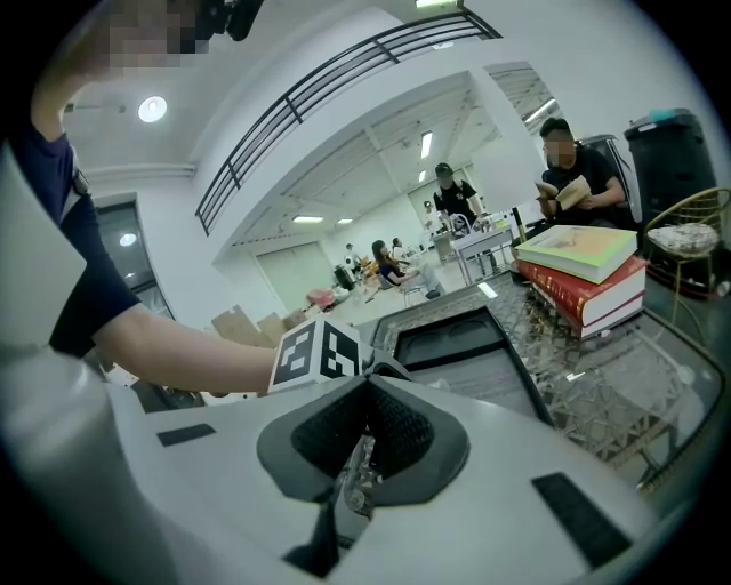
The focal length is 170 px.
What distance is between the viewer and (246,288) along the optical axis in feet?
11.34

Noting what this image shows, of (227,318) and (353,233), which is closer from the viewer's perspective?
(227,318)

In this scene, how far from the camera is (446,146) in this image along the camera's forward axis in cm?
324.0

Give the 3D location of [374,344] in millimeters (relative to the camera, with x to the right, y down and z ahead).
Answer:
(22, 165, 534)

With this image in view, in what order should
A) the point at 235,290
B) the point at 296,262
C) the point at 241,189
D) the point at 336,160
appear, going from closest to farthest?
1. the point at 241,189
2. the point at 336,160
3. the point at 235,290
4. the point at 296,262

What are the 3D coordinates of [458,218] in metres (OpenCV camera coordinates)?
(1.068, -0.860, 1.790)

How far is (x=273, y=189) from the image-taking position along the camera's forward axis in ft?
6.81

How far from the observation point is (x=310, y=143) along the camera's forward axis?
66.25 inches

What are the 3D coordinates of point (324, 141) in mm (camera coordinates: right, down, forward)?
(-506, -1822, 1654)

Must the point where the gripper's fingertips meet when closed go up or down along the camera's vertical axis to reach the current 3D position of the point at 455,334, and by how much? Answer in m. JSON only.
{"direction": "down", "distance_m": 0.036}

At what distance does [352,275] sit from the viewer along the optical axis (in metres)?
5.59

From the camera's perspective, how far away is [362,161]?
9.254 feet

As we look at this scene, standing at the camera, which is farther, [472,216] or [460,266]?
[460,266]

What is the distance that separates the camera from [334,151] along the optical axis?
220.7 cm

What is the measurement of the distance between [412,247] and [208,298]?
4232 millimetres

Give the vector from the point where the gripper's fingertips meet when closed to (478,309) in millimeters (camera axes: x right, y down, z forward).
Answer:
(255, -16, 241)

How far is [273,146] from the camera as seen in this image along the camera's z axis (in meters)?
1.94

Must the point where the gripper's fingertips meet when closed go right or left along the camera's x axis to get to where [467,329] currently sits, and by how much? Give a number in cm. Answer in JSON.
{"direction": "right", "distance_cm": 21.9}

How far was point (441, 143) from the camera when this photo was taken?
303.8cm

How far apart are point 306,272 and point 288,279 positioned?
2.521 feet

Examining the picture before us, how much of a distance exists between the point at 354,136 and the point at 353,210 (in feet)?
10.01

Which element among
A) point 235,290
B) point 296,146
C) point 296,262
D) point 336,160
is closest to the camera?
point 296,146

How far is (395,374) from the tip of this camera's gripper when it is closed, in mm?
157

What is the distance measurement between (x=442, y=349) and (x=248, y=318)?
4.02m

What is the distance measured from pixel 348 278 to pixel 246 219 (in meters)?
3.59

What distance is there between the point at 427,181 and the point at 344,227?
3.06 meters

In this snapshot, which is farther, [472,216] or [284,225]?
[284,225]
